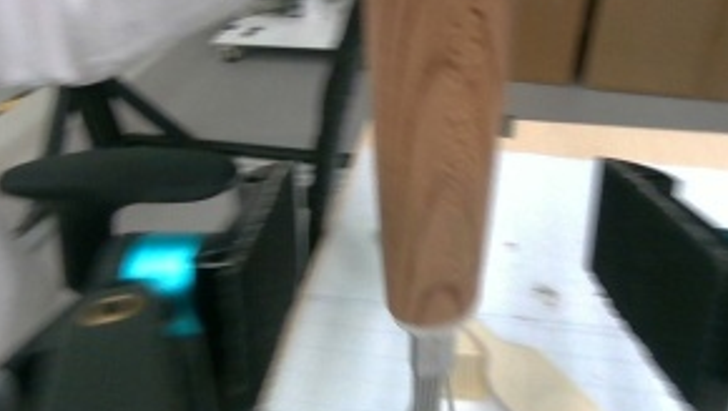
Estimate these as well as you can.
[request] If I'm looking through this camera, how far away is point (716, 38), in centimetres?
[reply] 164.6 cm
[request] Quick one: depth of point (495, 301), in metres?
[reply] 0.384 m
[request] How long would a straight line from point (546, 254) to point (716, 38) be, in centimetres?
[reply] 167.5 cm
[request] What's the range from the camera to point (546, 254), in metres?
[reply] 0.416 m
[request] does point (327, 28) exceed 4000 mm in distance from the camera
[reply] No
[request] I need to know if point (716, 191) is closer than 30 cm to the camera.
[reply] No
